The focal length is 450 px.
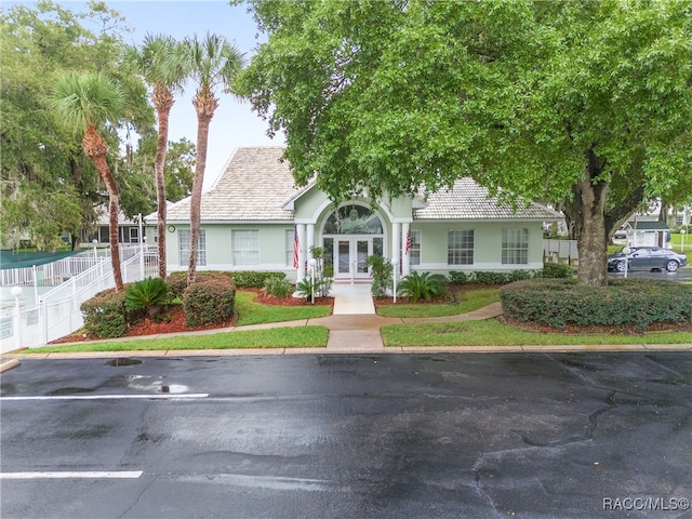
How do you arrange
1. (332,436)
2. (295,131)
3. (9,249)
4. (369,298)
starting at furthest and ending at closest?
(9,249), (369,298), (295,131), (332,436)

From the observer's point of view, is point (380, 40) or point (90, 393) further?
point (380, 40)

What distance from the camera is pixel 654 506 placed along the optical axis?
443cm

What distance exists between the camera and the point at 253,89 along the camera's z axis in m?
12.7

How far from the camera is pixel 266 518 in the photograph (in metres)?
4.29

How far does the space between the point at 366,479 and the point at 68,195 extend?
27738 mm

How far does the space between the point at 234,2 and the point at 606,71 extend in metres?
11.1

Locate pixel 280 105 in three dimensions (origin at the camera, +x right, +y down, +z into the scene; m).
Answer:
(-1.62, -3.83, 11.15)

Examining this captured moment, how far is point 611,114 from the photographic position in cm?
985

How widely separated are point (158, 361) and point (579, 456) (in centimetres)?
843

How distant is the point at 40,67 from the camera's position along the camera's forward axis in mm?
24672

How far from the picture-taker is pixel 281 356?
10438 millimetres

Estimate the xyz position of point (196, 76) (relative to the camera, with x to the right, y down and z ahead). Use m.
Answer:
(-4.65, -5.69, 13.93)

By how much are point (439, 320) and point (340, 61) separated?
26.1 feet

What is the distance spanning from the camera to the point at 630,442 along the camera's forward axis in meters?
5.75

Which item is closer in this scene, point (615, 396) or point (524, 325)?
point (615, 396)

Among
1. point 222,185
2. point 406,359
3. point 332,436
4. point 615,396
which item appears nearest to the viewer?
point 332,436

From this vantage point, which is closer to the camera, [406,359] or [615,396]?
[615,396]

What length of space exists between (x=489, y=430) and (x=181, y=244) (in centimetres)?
1819

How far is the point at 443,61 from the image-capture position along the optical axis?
9633mm

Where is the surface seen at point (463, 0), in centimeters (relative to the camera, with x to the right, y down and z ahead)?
(252, -556, 964)

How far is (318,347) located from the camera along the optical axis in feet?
35.8

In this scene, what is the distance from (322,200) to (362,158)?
9164 millimetres
